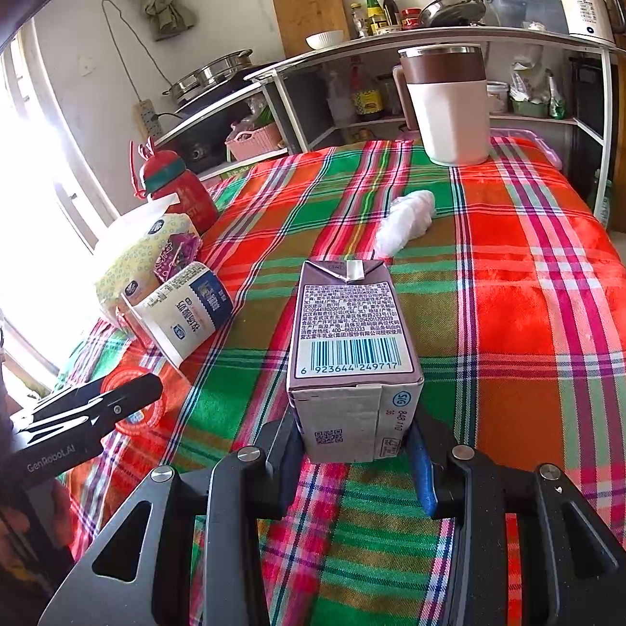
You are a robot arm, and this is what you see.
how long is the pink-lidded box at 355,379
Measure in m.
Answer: 0.078 m
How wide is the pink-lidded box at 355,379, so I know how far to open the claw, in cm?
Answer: 3.6 cm
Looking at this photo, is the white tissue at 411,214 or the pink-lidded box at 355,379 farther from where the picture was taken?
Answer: the white tissue
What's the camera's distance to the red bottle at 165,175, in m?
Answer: 0.276 m
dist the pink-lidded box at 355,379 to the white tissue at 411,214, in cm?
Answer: 14.2 cm
